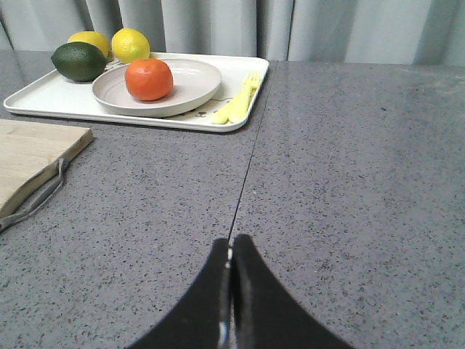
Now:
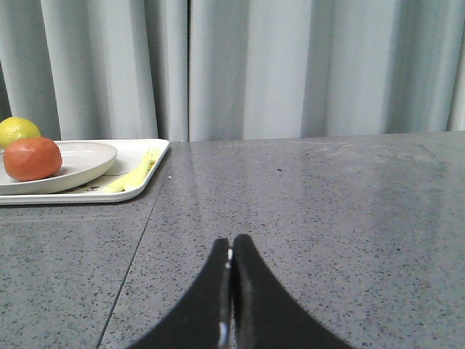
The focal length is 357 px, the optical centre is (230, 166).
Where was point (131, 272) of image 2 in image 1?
[240, 208]
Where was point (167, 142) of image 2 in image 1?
[267, 63]
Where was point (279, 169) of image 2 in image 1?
[383, 108]
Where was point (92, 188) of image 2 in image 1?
[200, 114]
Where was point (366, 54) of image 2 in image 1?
out of view
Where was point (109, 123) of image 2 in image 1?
[210, 36]
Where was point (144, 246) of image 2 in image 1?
[249, 184]
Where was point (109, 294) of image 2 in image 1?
[224, 227]
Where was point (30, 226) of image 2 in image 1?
[153, 148]
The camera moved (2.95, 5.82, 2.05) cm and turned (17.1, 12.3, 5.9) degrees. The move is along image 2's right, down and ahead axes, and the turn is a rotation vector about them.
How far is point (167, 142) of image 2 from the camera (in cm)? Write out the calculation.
Match in image 1: (267, 63)
Lens distortion: small
With the camera's turn undone = (267, 63) rotated by (-17.1, -12.3, -5.9) degrees = (185, 173)
Parallax in y = 173 − 142 = 31 px
Pixels from centre = 173 − 166 = 7 px
Depth = (focal length × move down − pixels from centre × move ahead) ÷ parallax = (357 × 5.82 − 7 × 2.05) ÷ 31 = (2077.74 − 14.35) ÷ 31 = 2063.39 ÷ 31 = 66.6 cm
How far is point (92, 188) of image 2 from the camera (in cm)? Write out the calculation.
Match in image 1: (200, 114)
Lens distortion: small
With the camera's turn undone = (200, 114) rotated by (-17.1, -12.3, -5.9) degrees = (120, 229)
Parallax in y = 229 − 188 = 41 px
Pixels from centre = 229 − 166 = 63 px
Depth = (focal length × move down − pixels from centre × move ahead) ÷ parallax = (357 × 5.82 − 63 × 2.05) ÷ 41 = (2077.74 − 129.15) ÷ 41 = 1948.59 ÷ 41 = 47.5 cm
